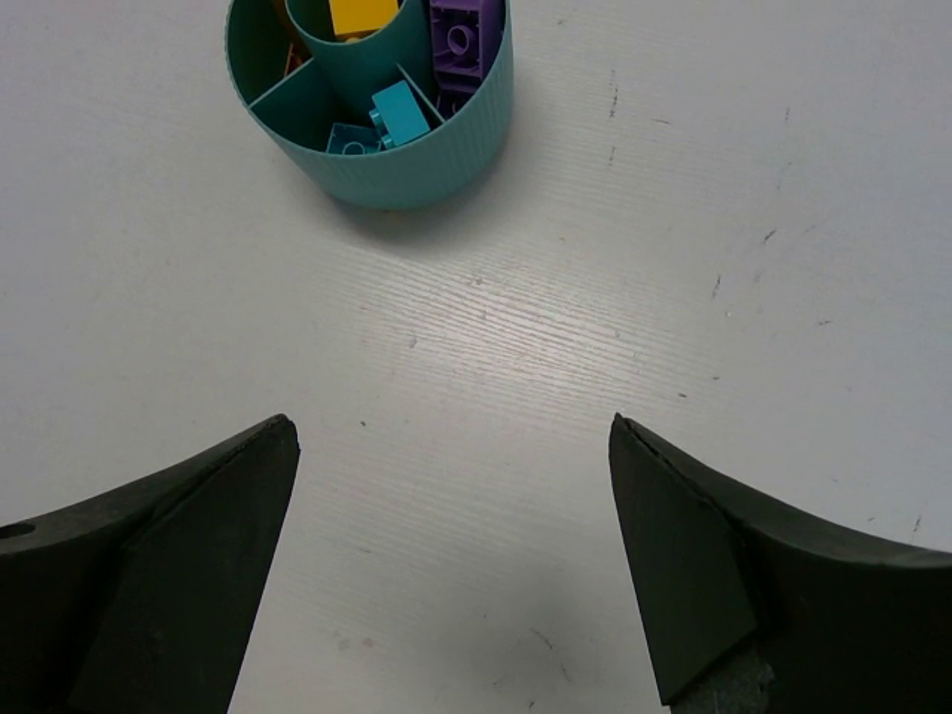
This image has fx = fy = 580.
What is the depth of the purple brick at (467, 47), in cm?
31.7
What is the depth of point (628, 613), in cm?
32.9
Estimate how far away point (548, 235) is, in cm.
36.4
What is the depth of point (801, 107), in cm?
35.6
